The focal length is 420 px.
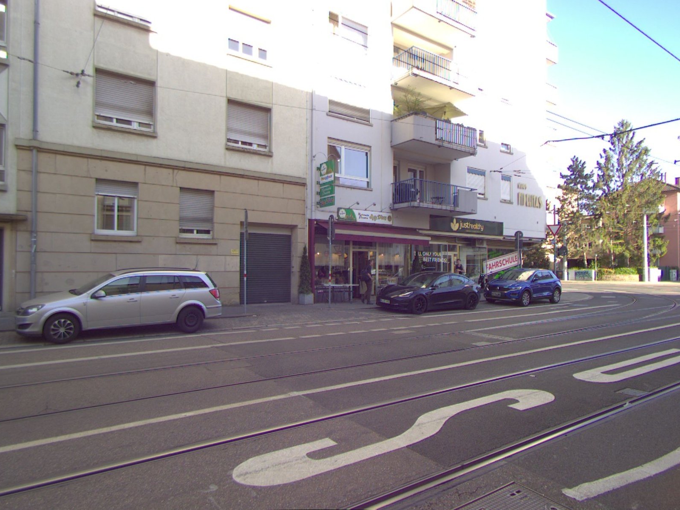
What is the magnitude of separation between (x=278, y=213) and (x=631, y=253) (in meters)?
57.9

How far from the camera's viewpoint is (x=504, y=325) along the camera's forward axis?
10465 mm

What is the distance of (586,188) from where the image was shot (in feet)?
193

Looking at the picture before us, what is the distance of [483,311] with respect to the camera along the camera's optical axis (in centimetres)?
1441

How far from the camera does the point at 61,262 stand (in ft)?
38.6

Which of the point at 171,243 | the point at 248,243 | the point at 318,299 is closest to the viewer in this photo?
the point at 171,243

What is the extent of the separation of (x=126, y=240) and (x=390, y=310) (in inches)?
350

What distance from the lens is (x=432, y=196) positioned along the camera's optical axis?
73.9 ft

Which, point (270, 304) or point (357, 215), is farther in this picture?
point (357, 215)

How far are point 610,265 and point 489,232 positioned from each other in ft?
145

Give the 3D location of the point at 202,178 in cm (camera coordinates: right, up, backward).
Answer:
(-473, 253, -1422)

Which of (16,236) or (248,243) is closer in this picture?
(16,236)

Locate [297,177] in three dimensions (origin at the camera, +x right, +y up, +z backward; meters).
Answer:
(-1.68, 2.90, -16.29)

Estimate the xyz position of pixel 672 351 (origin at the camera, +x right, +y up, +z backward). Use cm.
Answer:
(570, -160, -741)

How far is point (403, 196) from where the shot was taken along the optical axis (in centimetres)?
2017

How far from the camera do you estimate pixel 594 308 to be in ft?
47.8

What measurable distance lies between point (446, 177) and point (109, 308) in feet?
56.6

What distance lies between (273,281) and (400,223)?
22.5 feet

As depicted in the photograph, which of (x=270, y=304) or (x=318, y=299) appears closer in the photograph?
(x=270, y=304)

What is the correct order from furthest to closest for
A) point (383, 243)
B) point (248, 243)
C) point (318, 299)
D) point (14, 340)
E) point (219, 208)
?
point (383, 243) > point (318, 299) > point (248, 243) > point (219, 208) > point (14, 340)

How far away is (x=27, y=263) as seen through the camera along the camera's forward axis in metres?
11.3

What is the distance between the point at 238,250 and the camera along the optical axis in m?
15.2

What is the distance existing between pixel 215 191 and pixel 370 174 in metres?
7.25
